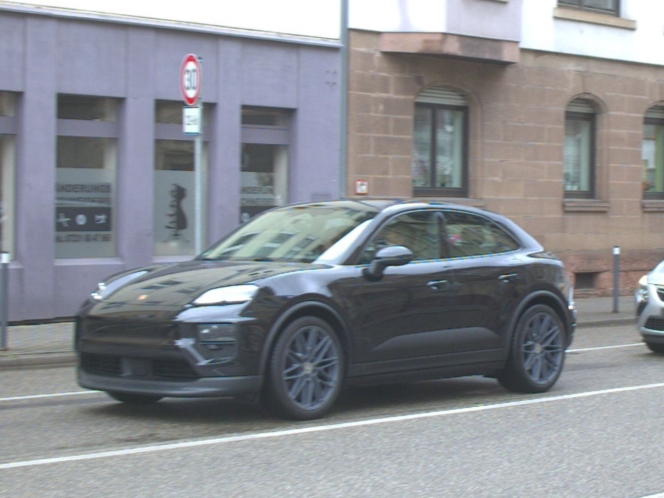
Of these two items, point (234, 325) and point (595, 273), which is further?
point (595, 273)

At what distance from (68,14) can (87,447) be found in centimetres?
1066

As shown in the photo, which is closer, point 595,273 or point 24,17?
point 24,17

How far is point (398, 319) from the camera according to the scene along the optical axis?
43.2ft

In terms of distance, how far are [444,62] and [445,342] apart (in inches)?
529

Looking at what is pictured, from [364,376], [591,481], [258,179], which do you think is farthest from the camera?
[258,179]

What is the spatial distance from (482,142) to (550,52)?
2108 mm

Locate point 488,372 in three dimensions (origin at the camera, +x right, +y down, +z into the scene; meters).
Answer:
(1.27, 0.99, 14.17)

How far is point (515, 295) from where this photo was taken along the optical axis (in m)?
14.1

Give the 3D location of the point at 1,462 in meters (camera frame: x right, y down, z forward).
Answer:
(-2.00, 1.28, 10.57)

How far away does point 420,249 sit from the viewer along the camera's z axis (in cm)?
1405

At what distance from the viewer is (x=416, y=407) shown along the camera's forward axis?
13.8 m

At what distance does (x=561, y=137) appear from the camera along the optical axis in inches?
1138

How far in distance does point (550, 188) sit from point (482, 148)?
1667 millimetres

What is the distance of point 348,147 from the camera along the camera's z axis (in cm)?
2472

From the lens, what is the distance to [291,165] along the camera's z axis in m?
24.7

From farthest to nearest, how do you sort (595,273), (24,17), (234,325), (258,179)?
(595,273)
(258,179)
(24,17)
(234,325)

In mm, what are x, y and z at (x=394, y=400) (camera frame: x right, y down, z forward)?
(514, 1248, 14440)

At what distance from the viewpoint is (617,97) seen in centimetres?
3013

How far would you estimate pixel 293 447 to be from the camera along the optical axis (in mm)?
11346

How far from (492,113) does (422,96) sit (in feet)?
6.14

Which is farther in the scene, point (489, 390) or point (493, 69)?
point (493, 69)

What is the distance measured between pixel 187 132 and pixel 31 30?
2.91m
